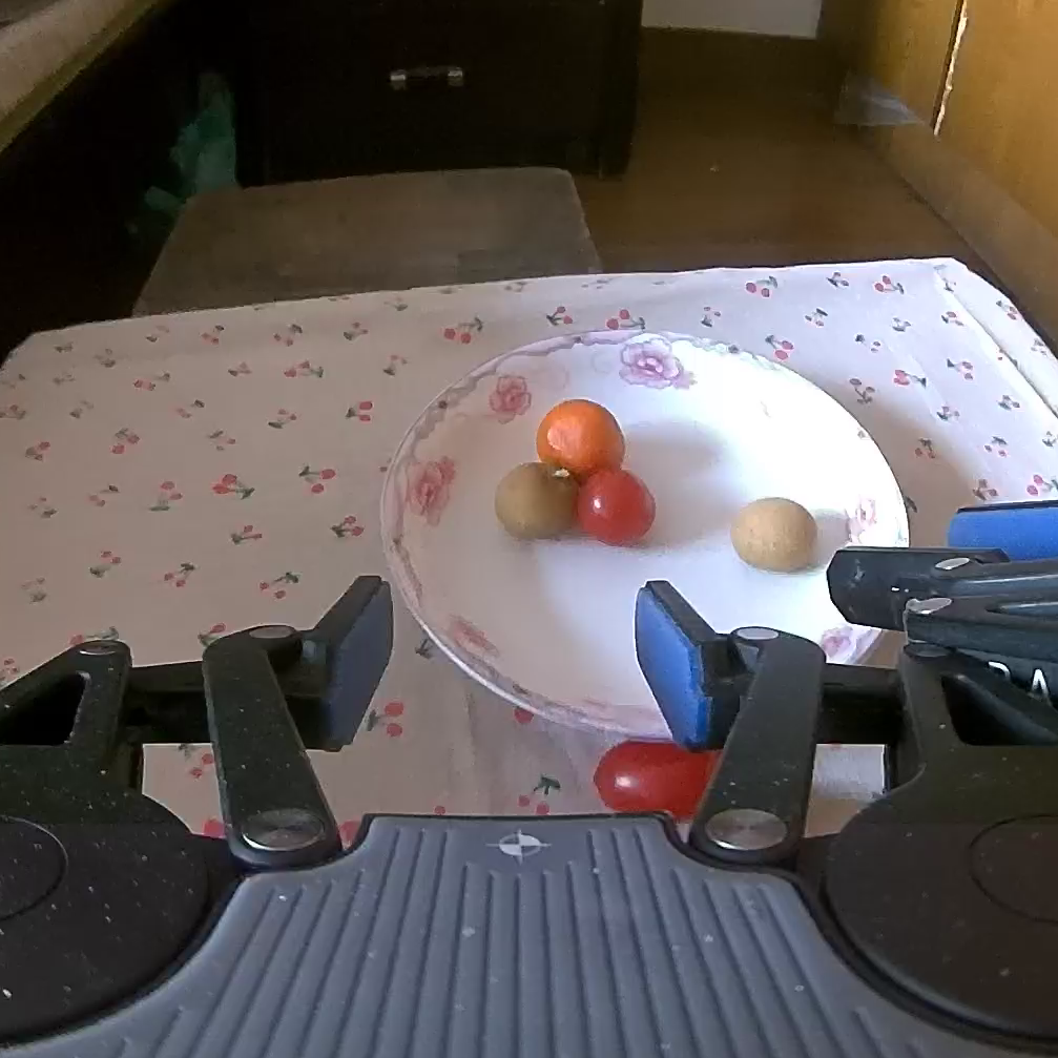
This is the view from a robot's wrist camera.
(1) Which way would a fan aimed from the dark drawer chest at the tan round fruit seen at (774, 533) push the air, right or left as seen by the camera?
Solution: right
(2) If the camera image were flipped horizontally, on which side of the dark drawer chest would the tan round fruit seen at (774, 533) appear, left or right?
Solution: left
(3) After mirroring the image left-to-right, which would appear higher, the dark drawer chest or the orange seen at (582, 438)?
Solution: the dark drawer chest
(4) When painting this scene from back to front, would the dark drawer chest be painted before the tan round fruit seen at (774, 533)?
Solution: yes
